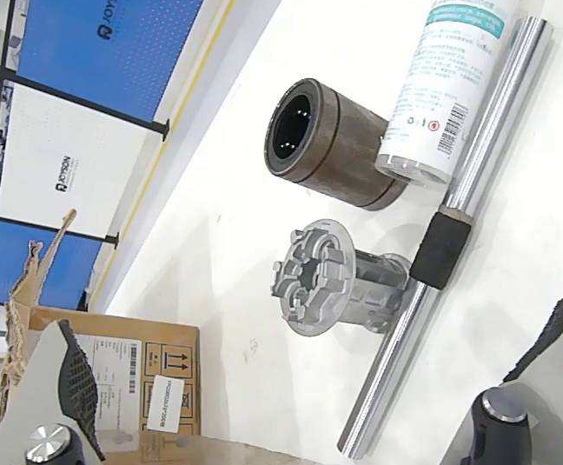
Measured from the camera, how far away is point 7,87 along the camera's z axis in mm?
3011

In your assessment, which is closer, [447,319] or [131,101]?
[447,319]

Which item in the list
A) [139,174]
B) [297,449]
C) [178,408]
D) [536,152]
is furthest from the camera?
[139,174]

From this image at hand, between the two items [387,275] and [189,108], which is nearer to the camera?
[387,275]

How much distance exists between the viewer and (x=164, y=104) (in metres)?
3.272

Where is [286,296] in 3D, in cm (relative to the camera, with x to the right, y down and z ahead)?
(-0.1, 3.5, 21.4)

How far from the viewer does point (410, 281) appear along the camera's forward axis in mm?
209

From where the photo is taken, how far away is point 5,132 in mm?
3212

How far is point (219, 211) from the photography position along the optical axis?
464mm

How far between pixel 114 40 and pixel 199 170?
2.787 m

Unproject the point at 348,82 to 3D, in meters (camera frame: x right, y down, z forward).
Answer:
(0.045, -0.107, 0.315)

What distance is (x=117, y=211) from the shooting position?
3926mm

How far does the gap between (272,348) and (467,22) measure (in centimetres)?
24.7

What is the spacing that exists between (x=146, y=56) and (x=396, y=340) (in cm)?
319.7

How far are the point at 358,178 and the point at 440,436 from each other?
0.136 metres

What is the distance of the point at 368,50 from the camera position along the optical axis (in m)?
0.304

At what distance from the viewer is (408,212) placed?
0.237 meters

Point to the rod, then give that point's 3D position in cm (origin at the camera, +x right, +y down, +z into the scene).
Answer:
[486, 140], at (9.1, -4.2, 19.0)
